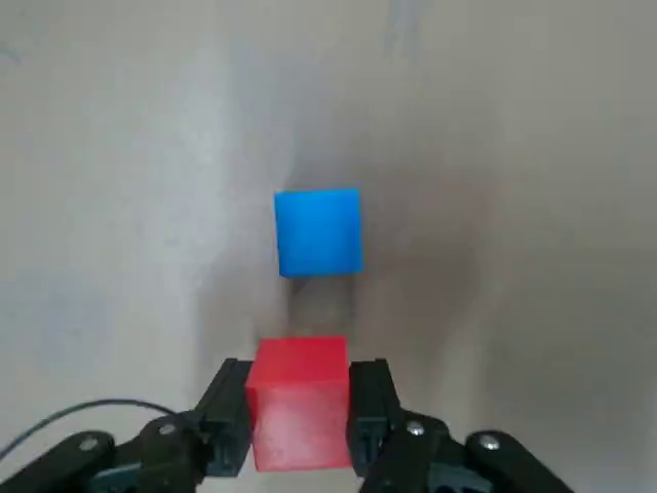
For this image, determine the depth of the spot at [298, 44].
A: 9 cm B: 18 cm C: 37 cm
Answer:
B: 18 cm
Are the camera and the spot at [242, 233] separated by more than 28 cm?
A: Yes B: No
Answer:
B: No
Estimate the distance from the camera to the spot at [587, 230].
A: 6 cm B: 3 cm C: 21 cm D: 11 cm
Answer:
C: 21 cm
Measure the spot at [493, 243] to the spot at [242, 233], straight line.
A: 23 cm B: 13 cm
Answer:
B: 13 cm
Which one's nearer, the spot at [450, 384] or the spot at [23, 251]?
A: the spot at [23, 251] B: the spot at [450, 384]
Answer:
A: the spot at [23, 251]
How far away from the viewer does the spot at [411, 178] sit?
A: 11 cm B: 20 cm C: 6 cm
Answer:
B: 20 cm
